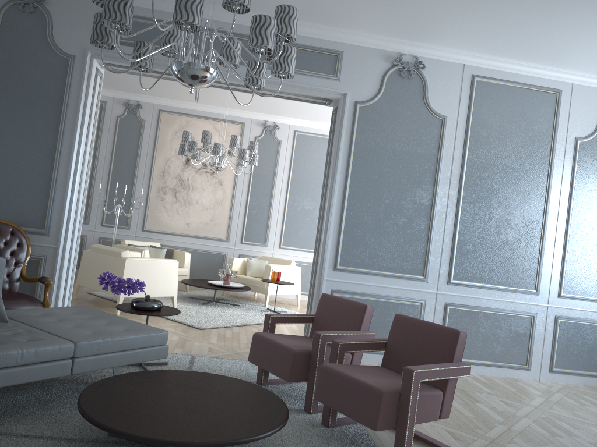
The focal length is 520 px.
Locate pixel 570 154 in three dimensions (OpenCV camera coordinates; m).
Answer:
(2.43, -0.54, 4.61)

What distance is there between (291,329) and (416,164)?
2.21 metres

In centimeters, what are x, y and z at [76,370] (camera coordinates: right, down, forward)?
(-105, 74, 244)

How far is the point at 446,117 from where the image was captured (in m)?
4.47

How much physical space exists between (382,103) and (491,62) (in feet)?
3.46

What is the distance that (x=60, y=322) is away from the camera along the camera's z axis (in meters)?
2.79

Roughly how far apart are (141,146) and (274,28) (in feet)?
19.3

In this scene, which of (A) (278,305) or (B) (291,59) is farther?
(A) (278,305)

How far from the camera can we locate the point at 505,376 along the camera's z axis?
4.50 metres

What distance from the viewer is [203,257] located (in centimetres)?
778

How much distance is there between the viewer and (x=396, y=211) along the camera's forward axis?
4.40 metres

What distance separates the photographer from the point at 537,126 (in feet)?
15.0

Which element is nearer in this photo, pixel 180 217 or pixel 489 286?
pixel 489 286

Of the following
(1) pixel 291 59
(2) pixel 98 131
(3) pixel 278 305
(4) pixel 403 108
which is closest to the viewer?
(1) pixel 291 59

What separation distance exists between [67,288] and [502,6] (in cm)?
393

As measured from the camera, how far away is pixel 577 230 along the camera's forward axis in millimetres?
4608

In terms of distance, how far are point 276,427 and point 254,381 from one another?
1.37m

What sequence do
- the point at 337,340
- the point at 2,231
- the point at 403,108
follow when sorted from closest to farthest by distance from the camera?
the point at 337,340, the point at 2,231, the point at 403,108

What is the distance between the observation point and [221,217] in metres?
7.82

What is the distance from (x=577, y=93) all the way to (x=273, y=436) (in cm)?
400

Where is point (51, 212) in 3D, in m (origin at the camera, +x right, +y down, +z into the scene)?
(-1.93, -0.02, 4.05)

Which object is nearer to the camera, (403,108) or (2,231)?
(2,231)

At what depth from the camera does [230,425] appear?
6.56 ft
